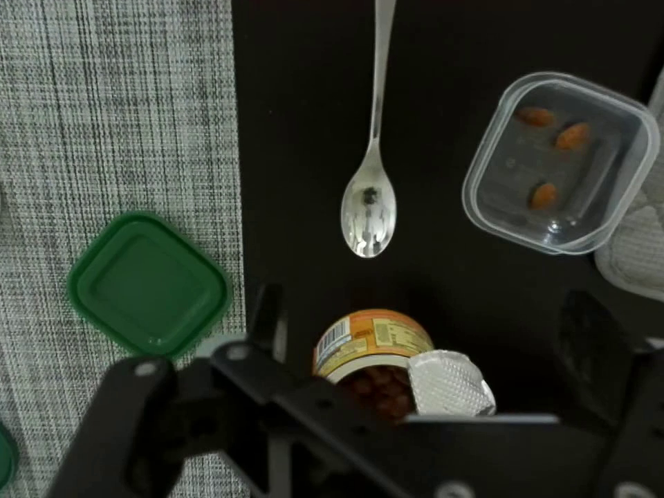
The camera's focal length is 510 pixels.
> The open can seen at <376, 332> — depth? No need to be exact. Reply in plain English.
Seen from the camera, the open can seen at <376, 332> lies at a depth of 30 cm.
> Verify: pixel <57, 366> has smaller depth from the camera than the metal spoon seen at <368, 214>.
No.
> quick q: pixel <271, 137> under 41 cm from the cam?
Yes.
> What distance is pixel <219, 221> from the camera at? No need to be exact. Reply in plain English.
Pixel <219, 221> is at a depth of 32 cm.
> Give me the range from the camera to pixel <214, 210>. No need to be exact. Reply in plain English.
Pixel <214, 210> is at a depth of 32 cm.
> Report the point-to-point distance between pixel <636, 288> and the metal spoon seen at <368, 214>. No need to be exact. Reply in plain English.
The metal spoon seen at <368, 214> lies at a distance from pixel <636, 288> of about 18 cm.
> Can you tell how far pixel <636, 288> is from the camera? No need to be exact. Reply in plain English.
The scene depth at pixel <636, 288> is 33 cm.
